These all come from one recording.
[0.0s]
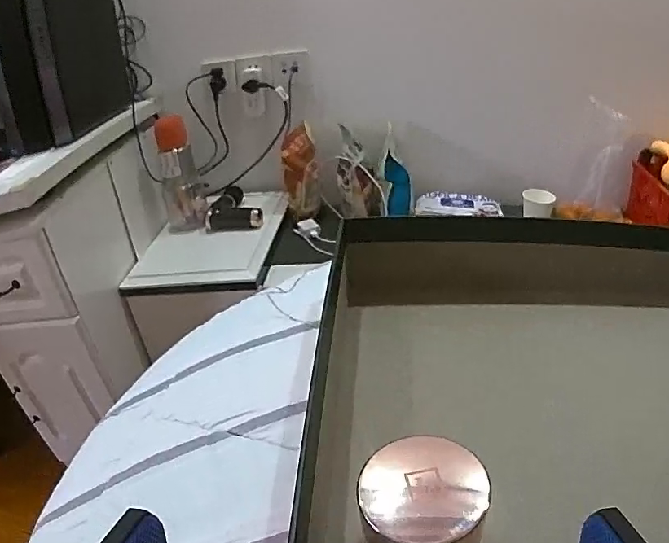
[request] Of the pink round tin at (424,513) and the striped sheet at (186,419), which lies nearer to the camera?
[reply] The pink round tin.
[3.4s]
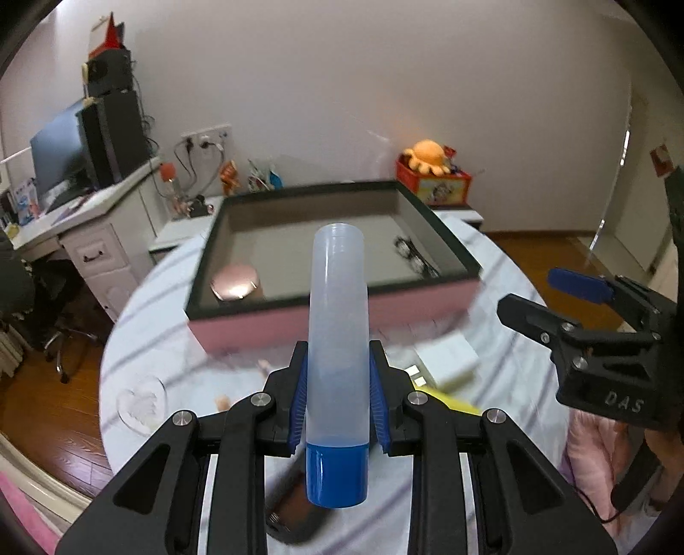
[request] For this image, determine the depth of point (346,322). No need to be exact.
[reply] 11 cm.
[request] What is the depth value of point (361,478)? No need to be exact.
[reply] 8 cm.
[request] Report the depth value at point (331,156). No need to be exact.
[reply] 114 cm.
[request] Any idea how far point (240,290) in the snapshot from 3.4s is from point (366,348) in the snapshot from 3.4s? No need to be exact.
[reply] 15 cm.
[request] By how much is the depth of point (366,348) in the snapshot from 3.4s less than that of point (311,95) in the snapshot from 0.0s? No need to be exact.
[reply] 100 cm.
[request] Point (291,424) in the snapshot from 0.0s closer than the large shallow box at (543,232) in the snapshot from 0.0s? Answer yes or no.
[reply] Yes.
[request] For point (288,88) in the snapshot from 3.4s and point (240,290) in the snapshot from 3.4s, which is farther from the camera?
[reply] Point (288,88) in the snapshot from 3.4s.
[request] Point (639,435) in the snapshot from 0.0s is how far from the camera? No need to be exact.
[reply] 22 cm.
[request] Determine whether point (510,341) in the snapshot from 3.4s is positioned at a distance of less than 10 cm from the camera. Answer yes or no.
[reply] No.
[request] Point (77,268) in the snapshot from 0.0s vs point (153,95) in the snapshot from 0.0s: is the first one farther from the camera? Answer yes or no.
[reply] No.
